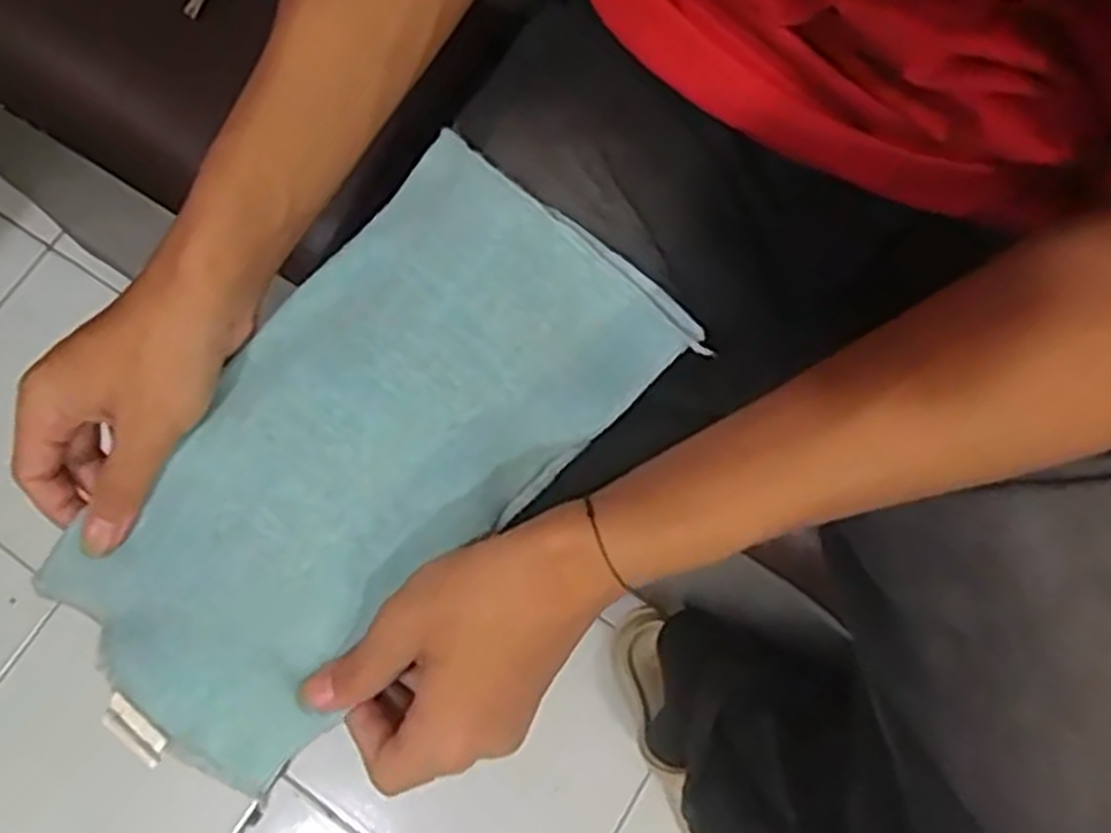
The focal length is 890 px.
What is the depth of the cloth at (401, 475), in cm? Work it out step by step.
Opposite edges: (584, 228), (110, 715)
Physical size: about 27.9 cm
Apparent size = sqrt((584 - 110)^2 + (715 - 228)^2) = 680 px
Distance = focal length * physical size / apparent size = 890 * 27.9 / 680 = 36.5 cm
